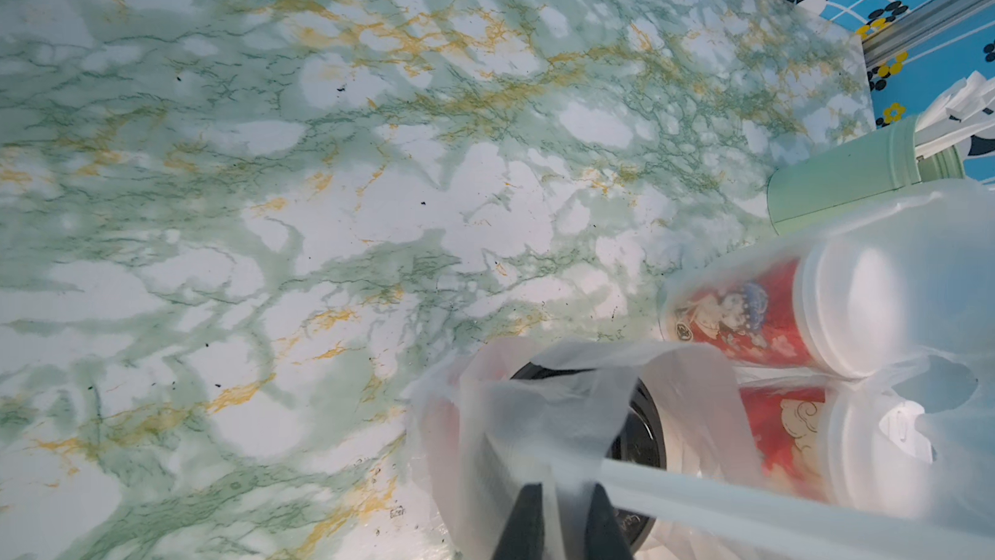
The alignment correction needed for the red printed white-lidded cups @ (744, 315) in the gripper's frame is 15.3 cm right and 8.9 cm down.
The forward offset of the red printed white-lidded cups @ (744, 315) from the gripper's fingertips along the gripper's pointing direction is 21.8 cm.
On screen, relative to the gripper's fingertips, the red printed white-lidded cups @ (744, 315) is higher.
